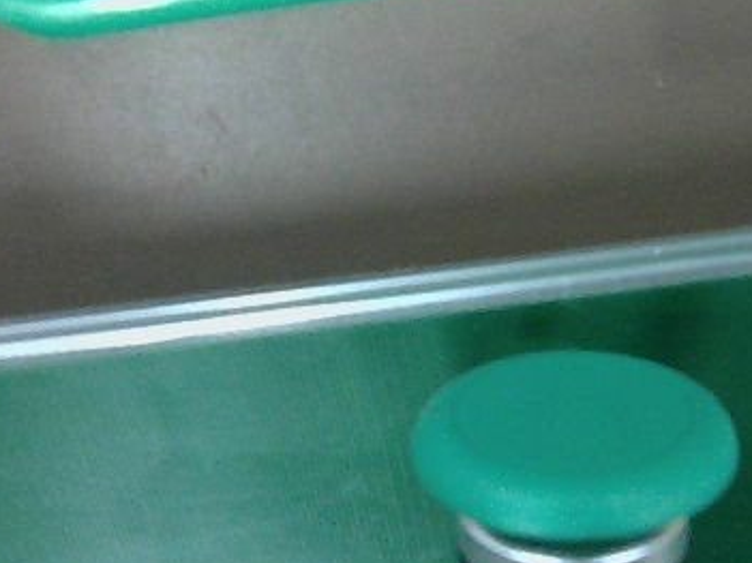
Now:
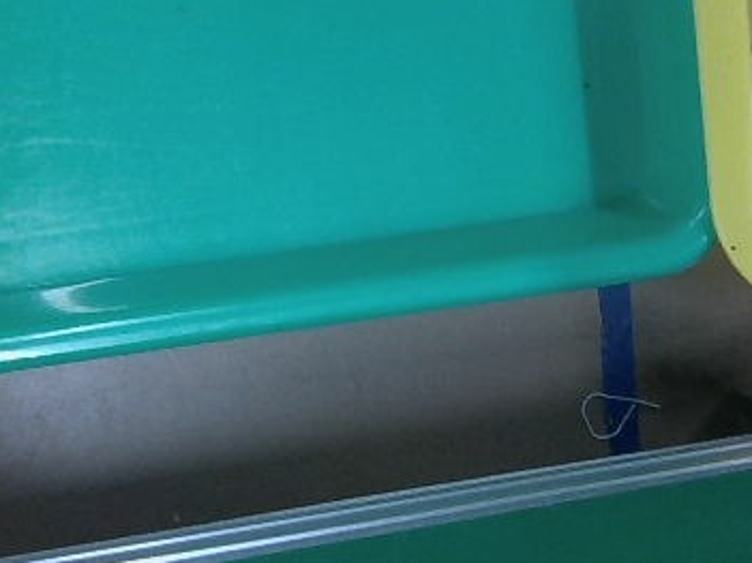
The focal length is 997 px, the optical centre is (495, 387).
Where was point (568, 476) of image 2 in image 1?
out of view
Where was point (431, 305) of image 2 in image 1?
out of view
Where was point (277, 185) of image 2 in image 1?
out of view
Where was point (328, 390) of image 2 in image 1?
[625, 85]
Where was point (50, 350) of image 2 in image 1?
out of view
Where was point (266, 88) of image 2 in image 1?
out of view
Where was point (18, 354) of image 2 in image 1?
out of view
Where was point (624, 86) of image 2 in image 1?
out of view
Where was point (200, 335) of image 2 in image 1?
out of view
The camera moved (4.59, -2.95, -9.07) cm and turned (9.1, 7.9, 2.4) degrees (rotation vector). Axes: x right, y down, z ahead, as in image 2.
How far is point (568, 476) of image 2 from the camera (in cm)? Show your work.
Same point in image 1: out of view, so can't triangulate
Depth ≈ 25.2 cm
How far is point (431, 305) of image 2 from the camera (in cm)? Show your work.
Same point in image 1: out of view, so can't triangulate
Depth ≈ 27.2 cm
